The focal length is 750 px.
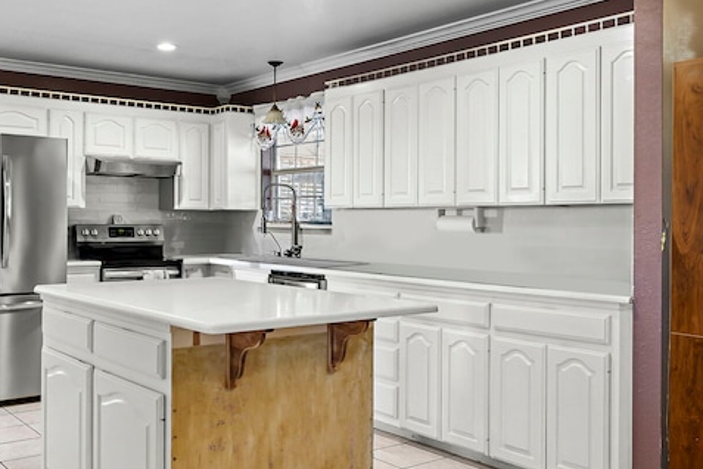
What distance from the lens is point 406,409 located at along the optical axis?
13.8 feet

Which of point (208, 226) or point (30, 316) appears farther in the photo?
point (208, 226)

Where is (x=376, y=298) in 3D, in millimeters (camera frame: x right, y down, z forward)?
(97, 251, 2971)

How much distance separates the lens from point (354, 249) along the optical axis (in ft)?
18.0

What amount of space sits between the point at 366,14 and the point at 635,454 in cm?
281

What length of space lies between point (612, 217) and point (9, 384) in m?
3.97

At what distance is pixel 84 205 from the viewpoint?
19.0ft

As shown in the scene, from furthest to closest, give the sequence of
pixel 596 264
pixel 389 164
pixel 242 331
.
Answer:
pixel 389 164, pixel 596 264, pixel 242 331

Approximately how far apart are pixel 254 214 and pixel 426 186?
2.39m

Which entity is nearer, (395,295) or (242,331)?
(242,331)

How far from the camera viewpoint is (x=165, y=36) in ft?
16.4

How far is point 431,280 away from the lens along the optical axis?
4.01 meters

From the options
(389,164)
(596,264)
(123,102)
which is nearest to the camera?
(596,264)

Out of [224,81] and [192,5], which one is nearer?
[192,5]

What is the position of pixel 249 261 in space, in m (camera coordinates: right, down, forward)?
(-0.75, 0.20, 5.53)

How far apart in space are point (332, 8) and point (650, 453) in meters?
2.86

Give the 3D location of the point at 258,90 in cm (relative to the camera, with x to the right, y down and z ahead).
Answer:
(-82, -126, 658)

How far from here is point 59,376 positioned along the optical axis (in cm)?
316

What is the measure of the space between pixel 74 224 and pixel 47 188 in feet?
3.18

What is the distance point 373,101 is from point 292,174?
1.48 meters

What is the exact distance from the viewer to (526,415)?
3.61 meters

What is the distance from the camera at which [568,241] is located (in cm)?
418

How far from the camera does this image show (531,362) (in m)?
3.57
